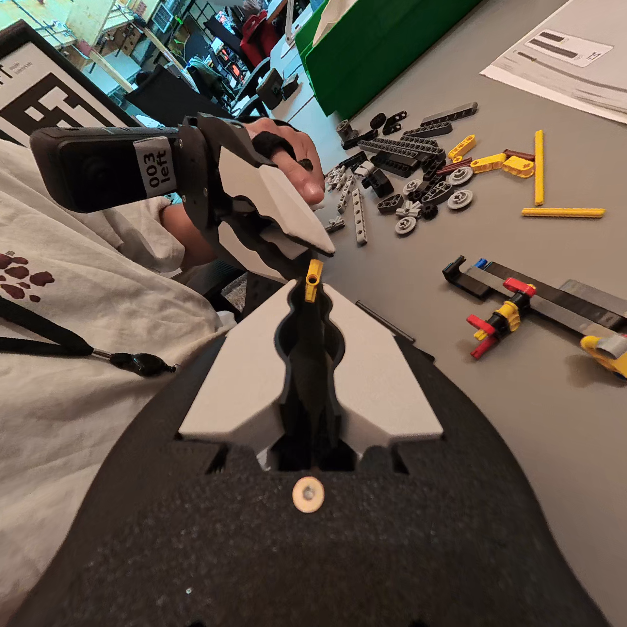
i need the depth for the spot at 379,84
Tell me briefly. The camera sees the spot at 379,84 at a depth of 15.2 in.
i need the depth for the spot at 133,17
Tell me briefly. The camera sees the spot at 133,17 at a depth of 176.8 in.
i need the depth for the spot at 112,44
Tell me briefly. The camera sees the spot at 112,44 at a depth of 183.6 in.
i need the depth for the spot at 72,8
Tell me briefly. The camera sees the spot at 72,8 at a depth of 166.4 in.
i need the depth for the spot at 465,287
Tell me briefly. The camera sees the spot at 465,287 at a depth of 6.9 in.
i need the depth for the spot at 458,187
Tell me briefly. The camera sees the spot at 458,187 at a depth of 8.9 in.
